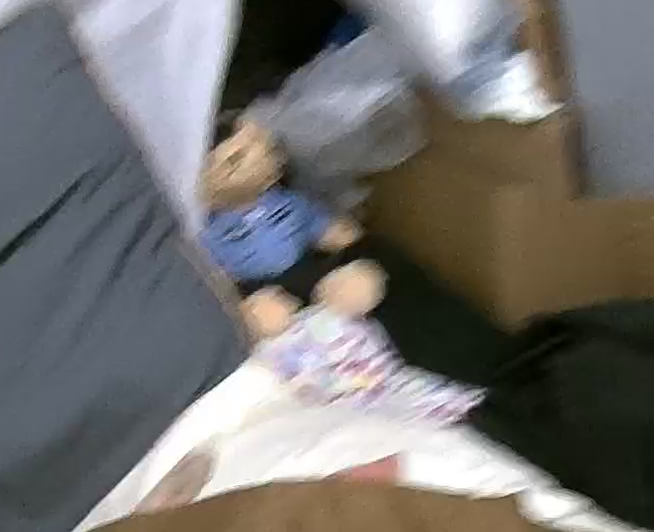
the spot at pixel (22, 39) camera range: 69.1 centimetres
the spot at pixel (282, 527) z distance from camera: 51.4 centimetres
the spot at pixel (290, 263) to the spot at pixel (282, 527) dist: 37.5 centimetres
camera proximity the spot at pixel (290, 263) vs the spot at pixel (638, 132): The spot at pixel (638, 132)
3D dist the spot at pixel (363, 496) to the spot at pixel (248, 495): 9.6 centimetres
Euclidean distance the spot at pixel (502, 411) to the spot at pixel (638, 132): 27.2 centimetres
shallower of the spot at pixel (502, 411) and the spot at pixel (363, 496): The spot at pixel (363, 496)
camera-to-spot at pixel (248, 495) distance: 55.6 centimetres
